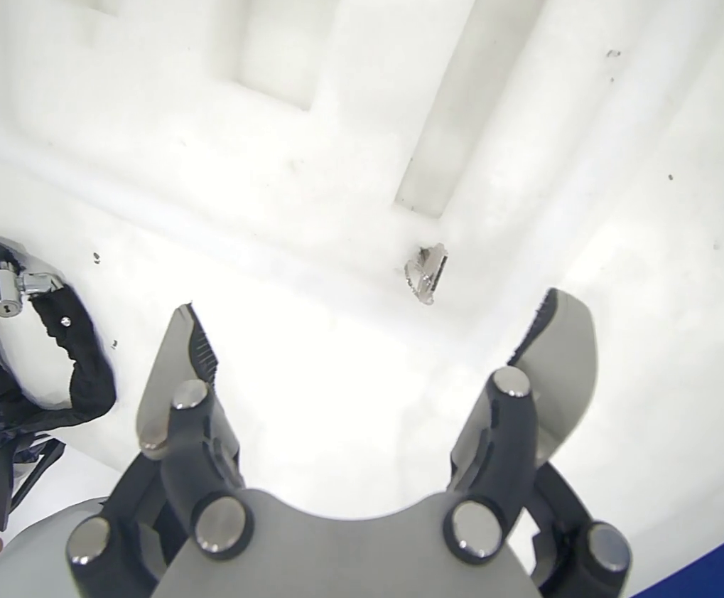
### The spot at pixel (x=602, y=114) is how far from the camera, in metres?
0.120

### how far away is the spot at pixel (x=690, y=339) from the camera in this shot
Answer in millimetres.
184

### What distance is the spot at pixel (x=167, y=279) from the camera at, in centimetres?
24.3

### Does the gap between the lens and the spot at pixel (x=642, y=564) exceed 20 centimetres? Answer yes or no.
yes

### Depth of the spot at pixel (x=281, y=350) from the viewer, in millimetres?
251

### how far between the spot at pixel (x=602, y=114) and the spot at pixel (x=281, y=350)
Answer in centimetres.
22.7

